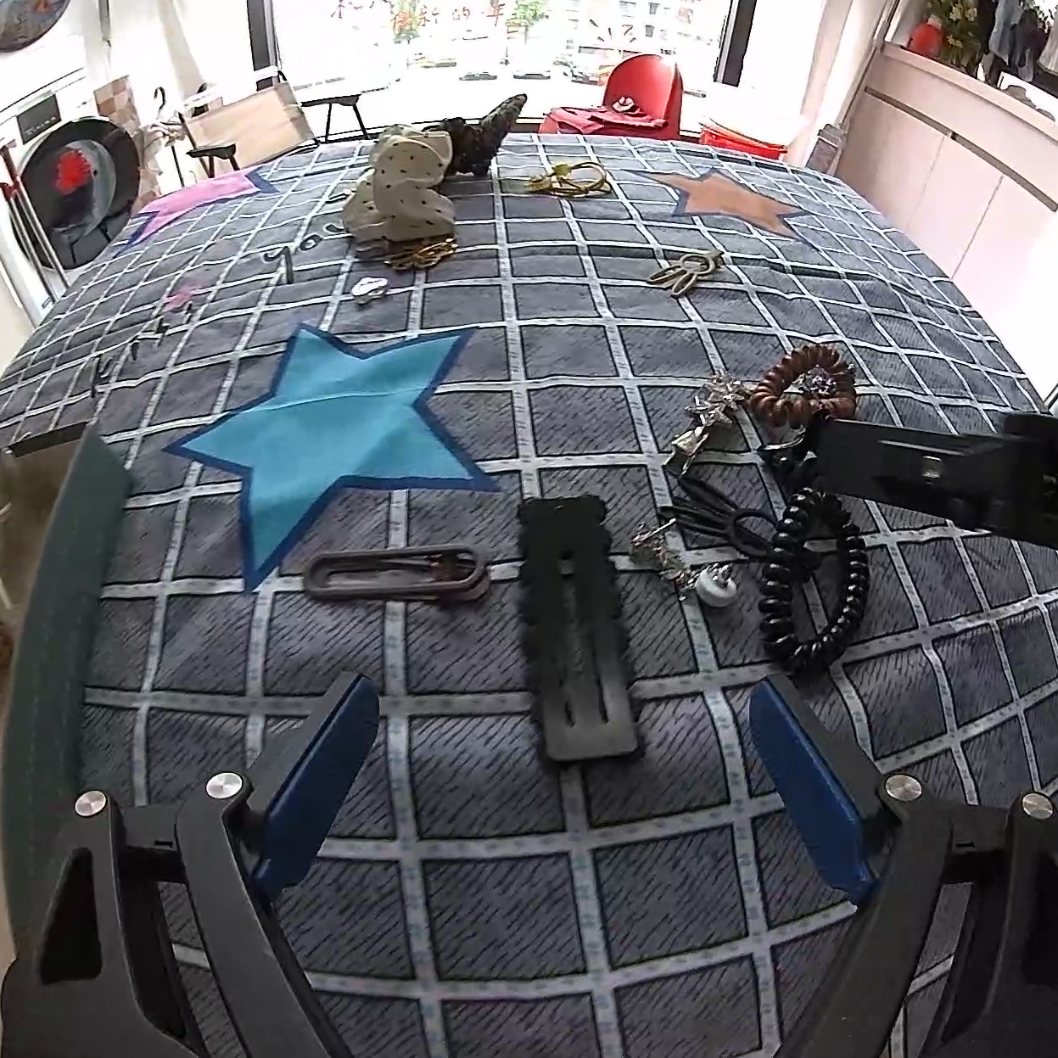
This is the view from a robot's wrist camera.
- Would a 4 cm slot accommodate the black scalloped hair clip at (573, 618) widthwise? (yes/no)
- yes
- If I'm looking through this camera, how far away is the dark bow at (484, 137)?
- It's 28.6 cm away.
- How far is the bronze clip at (684, 268) from the brown oblong clip at (397, 573)?
- They're about 21.9 cm apart.
- Not the pixel distance, the real one: how far is the black scalloped hair clip at (573, 618) from the polka-dot fabric bow at (399, 193)?
- Around 24.6 cm.
